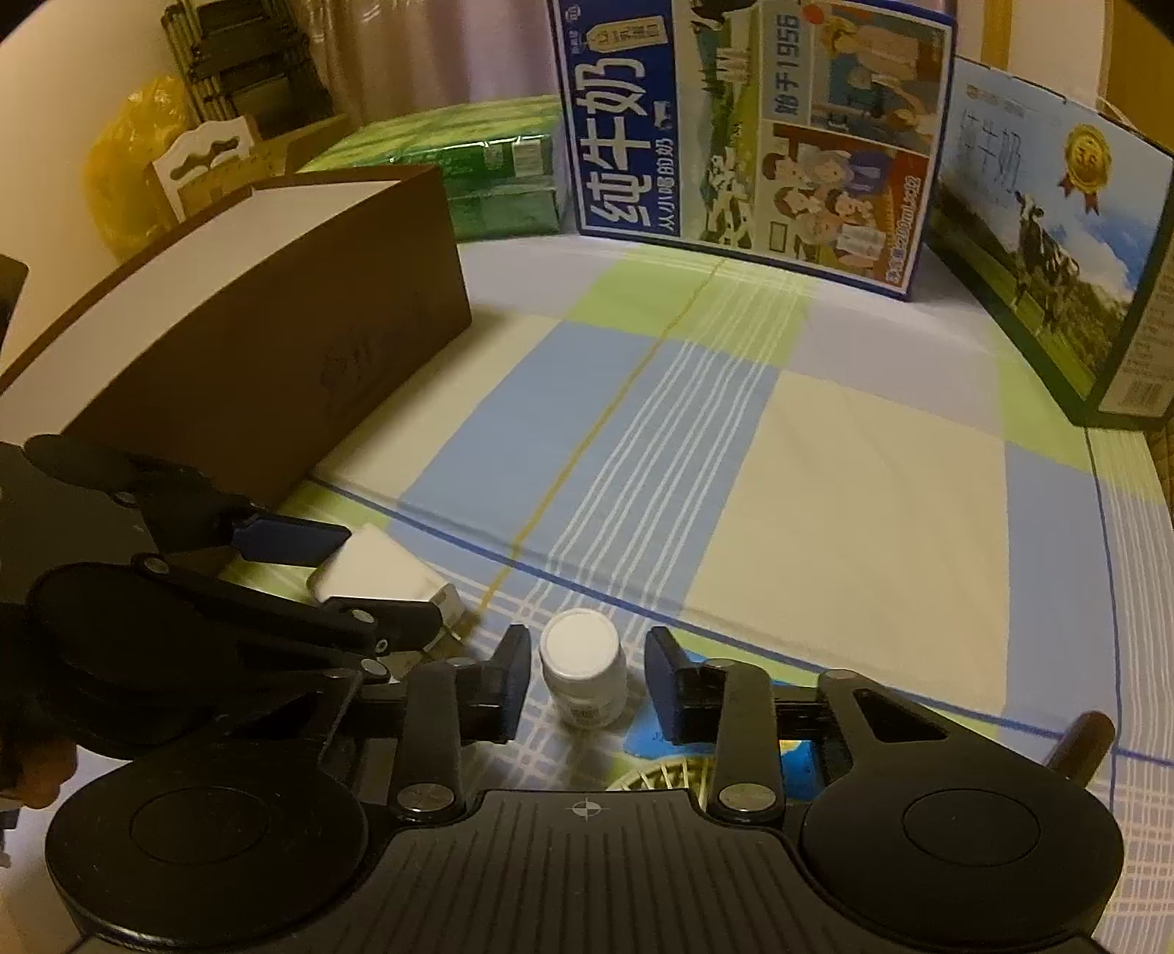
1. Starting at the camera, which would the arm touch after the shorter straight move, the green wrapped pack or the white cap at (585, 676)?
The white cap
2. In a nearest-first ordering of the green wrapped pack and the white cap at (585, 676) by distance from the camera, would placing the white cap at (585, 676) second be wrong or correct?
Wrong
